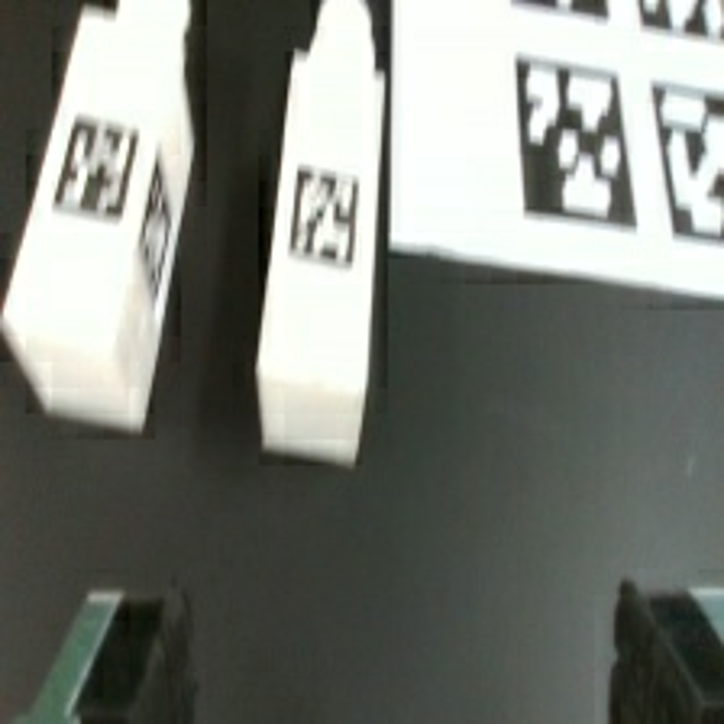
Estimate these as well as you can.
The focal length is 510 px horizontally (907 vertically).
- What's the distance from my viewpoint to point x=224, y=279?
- 180 mm
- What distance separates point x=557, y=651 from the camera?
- 158 mm
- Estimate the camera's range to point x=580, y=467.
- 175 mm
